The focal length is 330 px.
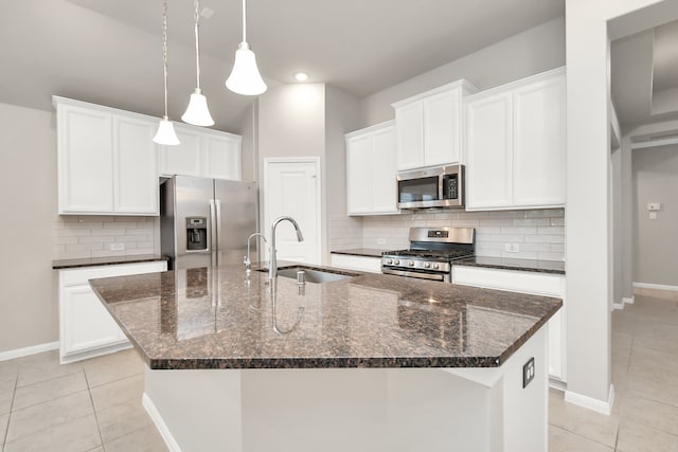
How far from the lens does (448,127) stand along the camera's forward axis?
311cm

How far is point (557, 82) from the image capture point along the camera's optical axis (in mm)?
2473

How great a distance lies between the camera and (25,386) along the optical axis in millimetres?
2561

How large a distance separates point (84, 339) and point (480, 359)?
3.57m

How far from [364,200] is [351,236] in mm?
550

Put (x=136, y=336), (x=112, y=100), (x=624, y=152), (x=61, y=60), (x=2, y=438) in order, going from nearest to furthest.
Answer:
1. (x=136, y=336)
2. (x=2, y=438)
3. (x=61, y=60)
4. (x=112, y=100)
5. (x=624, y=152)

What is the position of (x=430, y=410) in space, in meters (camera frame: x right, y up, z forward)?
(0.32, -0.64, 1.14)

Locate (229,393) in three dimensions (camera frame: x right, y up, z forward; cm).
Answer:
(-38, -58, 113)

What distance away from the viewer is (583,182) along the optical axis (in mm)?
2170

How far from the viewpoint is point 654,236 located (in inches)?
215

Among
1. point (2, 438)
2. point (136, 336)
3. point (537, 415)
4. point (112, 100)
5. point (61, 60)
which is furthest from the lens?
point (112, 100)

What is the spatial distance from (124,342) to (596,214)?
412 centimetres

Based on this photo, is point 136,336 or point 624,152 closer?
point 136,336

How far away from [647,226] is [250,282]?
22.3ft

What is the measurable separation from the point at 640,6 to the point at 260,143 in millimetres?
3447

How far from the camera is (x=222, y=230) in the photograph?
3705mm

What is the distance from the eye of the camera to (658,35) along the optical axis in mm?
3035

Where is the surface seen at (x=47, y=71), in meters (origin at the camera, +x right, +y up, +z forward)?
(-2.60, 1.38, 2.93)

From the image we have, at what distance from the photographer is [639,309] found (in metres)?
4.44

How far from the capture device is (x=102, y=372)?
2.80m

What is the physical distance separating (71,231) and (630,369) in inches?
210

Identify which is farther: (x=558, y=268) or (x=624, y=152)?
(x=624, y=152)

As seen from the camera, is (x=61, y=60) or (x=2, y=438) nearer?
(x=2, y=438)
